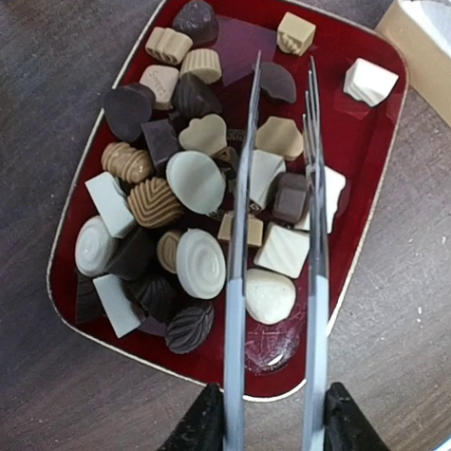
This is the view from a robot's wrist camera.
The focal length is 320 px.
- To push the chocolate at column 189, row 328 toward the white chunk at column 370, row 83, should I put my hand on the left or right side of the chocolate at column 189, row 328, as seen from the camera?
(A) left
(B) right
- A
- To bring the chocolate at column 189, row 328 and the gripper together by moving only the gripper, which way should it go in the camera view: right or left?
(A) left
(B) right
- A
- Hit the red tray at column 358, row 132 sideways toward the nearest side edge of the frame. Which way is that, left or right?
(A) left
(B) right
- B
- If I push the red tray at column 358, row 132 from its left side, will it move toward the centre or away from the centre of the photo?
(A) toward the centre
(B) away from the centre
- B
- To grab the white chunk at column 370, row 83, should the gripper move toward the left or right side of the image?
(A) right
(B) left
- A
